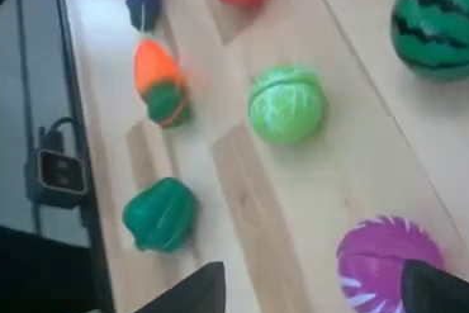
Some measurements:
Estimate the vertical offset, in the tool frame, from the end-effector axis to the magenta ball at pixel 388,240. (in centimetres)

Move 2.7 cm down.

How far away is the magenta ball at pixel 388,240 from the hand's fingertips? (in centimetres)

Close to 9.2 cm.

